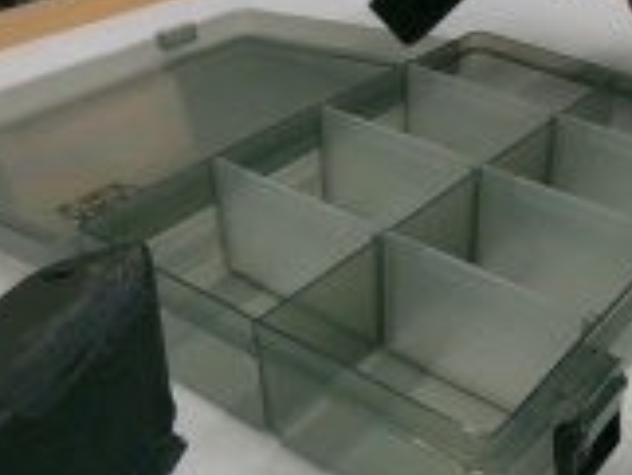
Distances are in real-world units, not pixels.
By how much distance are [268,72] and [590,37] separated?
0.181 meters

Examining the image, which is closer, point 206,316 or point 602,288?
point 206,316

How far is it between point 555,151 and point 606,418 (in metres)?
0.124

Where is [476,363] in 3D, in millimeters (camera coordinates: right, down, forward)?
(44, 34, 226)

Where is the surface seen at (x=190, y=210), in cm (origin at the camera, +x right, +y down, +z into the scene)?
(-3.6, -0.8, 26.6)

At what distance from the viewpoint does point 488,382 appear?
227 millimetres

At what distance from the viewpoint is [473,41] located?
0.350 metres

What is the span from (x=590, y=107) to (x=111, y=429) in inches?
10.29

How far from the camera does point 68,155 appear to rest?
35.3 cm

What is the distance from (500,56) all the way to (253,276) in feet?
0.476

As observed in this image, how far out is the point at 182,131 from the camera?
36.7 centimetres

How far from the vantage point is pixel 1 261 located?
11.74 inches

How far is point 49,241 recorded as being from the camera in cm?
27.2

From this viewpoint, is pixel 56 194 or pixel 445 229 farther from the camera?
pixel 56 194

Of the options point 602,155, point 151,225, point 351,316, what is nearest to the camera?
point 351,316

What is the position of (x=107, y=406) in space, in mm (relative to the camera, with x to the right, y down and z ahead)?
(-20, 17, 86)

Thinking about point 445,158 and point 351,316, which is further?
point 445,158

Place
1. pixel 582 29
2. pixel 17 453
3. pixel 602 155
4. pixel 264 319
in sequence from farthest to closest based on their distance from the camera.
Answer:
1. pixel 582 29
2. pixel 602 155
3. pixel 264 319
4. pixel 17 453

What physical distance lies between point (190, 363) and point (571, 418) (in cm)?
10.3

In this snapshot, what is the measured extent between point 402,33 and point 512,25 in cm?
16.2

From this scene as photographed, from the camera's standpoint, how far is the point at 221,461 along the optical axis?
220 millimetres

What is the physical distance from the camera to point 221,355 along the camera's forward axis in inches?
8.66

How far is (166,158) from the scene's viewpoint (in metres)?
0.347
